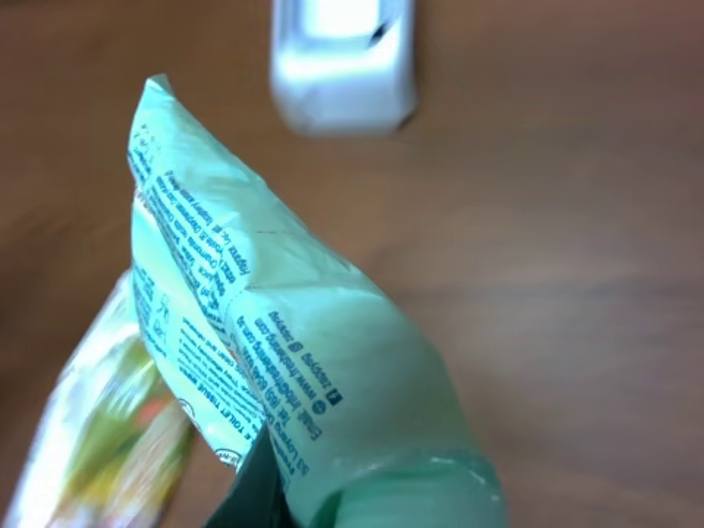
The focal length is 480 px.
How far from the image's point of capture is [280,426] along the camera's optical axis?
2.75 inches

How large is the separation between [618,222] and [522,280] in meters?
0.07

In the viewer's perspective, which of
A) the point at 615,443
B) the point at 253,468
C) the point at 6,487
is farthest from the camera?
the point at 6,487

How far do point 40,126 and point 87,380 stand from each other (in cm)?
30.7

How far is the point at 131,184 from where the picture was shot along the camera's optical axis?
1.346 ft

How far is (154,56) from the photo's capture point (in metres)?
0.45

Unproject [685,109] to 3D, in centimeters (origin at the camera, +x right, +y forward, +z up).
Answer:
(21.2, 31.4, 9.9)

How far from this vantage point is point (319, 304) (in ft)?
0.25

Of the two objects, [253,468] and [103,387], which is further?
[103,387]

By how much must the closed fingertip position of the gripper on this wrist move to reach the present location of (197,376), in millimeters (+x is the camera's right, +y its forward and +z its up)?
(-31, 19, 7)

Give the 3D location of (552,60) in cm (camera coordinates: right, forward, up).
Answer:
(14.2, 34.5, 14.4)

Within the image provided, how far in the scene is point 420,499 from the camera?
0.201ft

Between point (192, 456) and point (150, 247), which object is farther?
point (192, 456)

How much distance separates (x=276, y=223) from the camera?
0.09m

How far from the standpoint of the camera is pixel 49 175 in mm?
440

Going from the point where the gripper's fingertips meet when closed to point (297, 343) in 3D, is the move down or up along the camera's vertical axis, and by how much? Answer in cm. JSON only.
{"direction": "up", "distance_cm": 2.2}

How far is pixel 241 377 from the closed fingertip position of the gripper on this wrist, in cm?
2.1

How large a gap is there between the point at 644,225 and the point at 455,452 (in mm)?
288

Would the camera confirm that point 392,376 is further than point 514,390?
No

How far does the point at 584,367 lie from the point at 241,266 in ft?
0.86

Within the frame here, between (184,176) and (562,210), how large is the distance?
0.28m

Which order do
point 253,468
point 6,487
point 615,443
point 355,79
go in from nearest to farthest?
point 253,468 → point 615,443 → point 355,79 → point 6,487

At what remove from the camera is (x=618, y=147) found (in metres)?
0.32

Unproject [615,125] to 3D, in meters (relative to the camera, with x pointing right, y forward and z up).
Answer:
(0.172, 0.322, 0.091)

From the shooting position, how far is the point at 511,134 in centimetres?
33.8

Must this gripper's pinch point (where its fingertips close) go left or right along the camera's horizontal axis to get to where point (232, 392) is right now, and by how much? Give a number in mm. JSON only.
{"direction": "left", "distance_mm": 20}

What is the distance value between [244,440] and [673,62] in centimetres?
36.4
